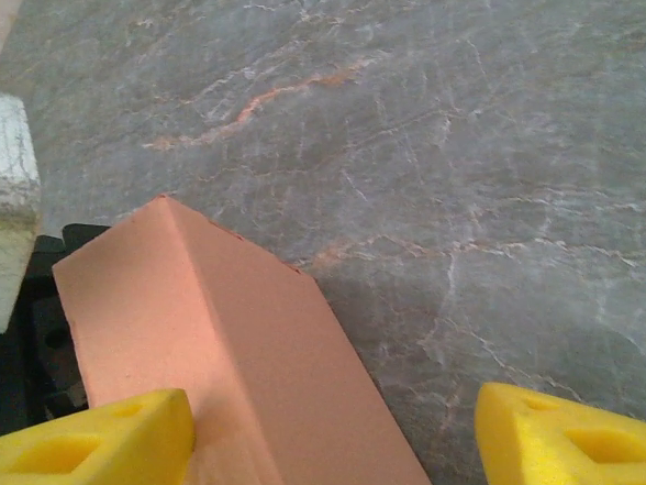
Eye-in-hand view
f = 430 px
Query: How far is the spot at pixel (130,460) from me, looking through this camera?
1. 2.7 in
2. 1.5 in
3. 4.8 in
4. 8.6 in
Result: 1
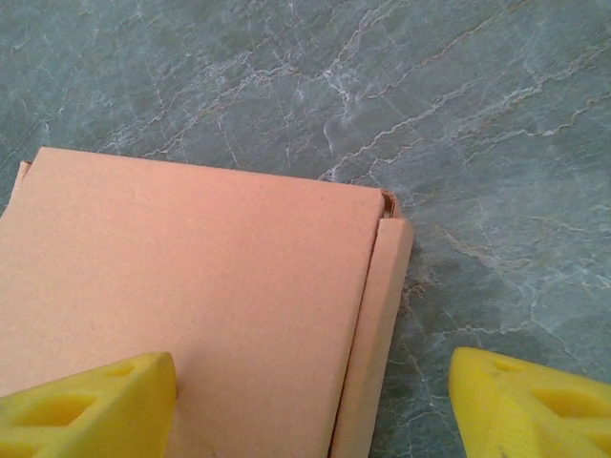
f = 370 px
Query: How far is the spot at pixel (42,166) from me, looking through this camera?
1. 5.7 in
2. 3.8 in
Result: 1
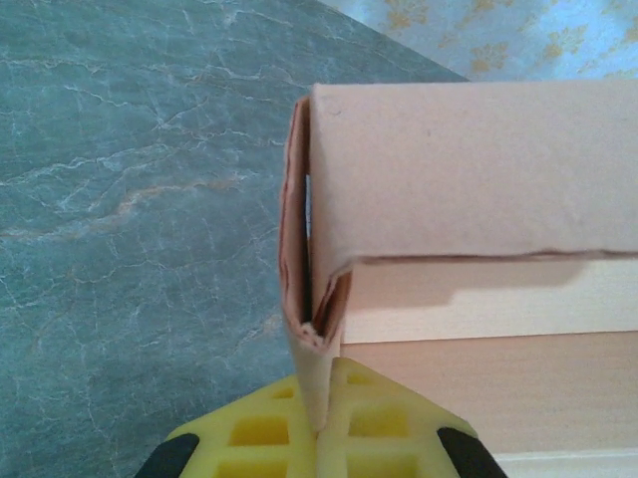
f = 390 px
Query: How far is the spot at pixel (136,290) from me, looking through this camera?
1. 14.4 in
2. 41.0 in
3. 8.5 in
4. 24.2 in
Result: 3
